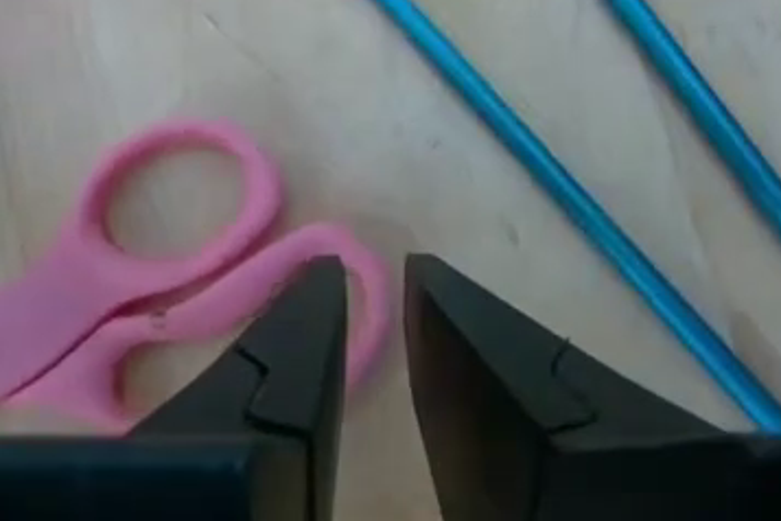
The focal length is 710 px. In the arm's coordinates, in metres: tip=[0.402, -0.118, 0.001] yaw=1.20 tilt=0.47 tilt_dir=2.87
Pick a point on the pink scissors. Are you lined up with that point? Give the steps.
Pink scissors: pixel (132, 294)
Spot straight below the gripper: (375, 278)
Gap right in the picture ~ -0.042 m
Gap up in the picture ~ -0.003 m
Picture right, in the arm's axes = (cos(yaw), sin(yaw)) = (cos(1.20), sin(1.20)) = (0.362, 0.932)
Picture up, in the arm's axes = (-sin(yaw), cos(yaw)) = (-0.932, 0.362)
Move = gap right * picture right + gap up * picture up = -0.042 * (0.362, 0.932) + (-0.003) * (-0.932, 0.362) = (-0.012, -0.040) m
Goal = tip + move = (0.402, -0.118) + (-0.012, -0.040) = (0.390, -0.158) m
Length of the move = sqrt((-0.012)**2 + (-0.040)**2) = 0.042 m
Lined up (within 0.02 m)? 0.042 >= 0.02, so no
